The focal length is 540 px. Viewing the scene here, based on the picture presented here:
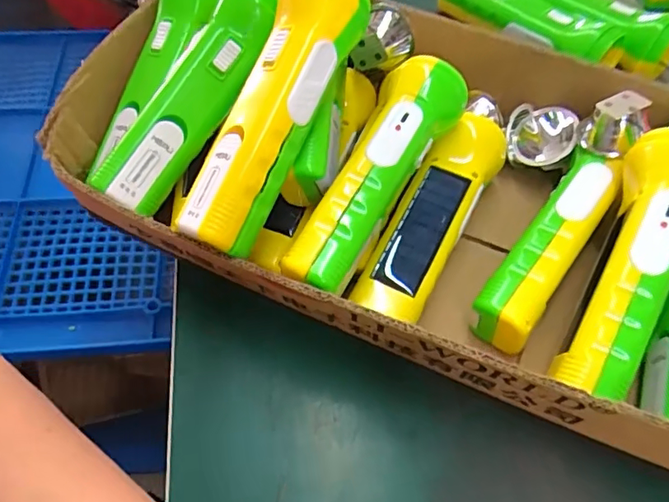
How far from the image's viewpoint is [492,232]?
1.293ft

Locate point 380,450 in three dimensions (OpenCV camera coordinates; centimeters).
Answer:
(2.5, 11.1, 30.6)

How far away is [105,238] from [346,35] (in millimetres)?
406

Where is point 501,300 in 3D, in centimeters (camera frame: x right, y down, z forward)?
(9.2, 2.7, 30.5)

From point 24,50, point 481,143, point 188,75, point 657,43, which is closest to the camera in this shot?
point 188,75

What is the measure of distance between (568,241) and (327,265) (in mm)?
145

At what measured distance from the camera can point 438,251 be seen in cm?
32.7

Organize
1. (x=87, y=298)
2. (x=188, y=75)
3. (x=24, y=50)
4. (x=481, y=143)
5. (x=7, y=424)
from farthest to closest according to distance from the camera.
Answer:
(x=24, y=50) > (x=87, y=298) > (x=481, y=143) > (x=188, y=75) > (x=7, y=424)

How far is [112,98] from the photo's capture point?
38.2 cm

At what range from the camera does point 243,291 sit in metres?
0.333

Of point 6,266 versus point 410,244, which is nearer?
point 410,244

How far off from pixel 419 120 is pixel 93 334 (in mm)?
381

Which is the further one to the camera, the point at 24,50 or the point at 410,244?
the point at 24,50

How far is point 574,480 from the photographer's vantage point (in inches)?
11.69

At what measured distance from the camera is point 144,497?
0.266 metres

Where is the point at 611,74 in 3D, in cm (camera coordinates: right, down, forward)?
(17.7, -11.3, 35.5)

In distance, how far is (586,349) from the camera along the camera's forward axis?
0.925 feet

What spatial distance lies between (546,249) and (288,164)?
156mm

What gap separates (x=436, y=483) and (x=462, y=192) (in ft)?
0.566

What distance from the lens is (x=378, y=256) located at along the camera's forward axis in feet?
1.069

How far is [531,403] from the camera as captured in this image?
0.913 ft

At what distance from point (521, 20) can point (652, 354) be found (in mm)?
296

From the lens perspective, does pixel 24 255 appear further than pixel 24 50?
No
